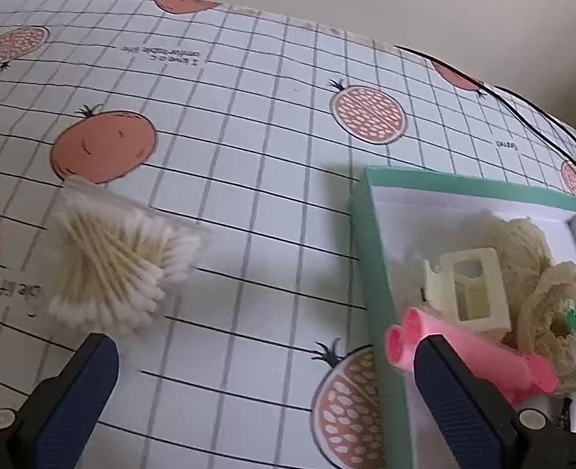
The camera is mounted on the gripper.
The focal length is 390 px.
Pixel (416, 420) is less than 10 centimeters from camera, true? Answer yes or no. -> No
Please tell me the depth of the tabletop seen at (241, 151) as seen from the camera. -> 24.2 centimeters
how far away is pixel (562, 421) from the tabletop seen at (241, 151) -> 27.5 centimeters
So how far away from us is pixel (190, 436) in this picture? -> 15.3 centimeters
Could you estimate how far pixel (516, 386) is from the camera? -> 15.3 centimeters
